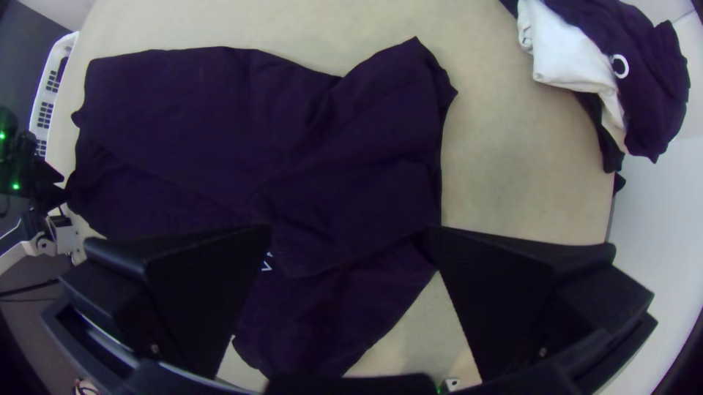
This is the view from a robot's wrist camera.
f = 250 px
how far away is the point at <501, 230> from the camera in this shot
Give it in centimeters. A rough figure will do. Just the number.
Answer:
23
If you measured straight from the point at <460, 195> to the point at <230, 121> with a ruler, what would you get, in centimeters? A rough figure will do. Just the number.
Answer:
25
Estimate how far the point at <379, 227> lies from the point at <501, 230> in the physical scene. Give it in centimeters. A rough figure will do. Just the number.
Answer:
14
